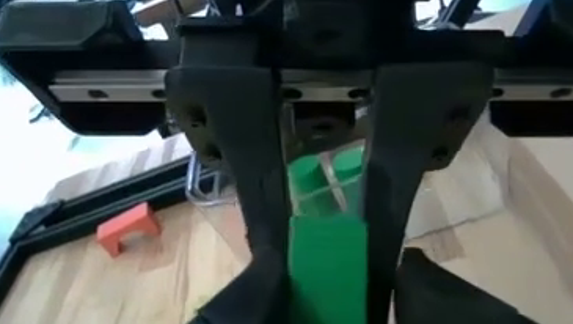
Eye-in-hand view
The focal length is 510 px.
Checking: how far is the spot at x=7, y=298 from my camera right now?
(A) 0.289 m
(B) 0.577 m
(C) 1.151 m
B

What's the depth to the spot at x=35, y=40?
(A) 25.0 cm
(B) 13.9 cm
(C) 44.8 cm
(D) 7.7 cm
B

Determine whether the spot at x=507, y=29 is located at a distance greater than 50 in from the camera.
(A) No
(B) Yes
A

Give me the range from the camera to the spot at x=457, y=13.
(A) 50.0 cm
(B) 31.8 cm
A

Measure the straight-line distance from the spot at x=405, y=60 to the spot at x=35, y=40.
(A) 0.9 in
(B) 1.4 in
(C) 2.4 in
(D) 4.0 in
D

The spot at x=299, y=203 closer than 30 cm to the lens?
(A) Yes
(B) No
B

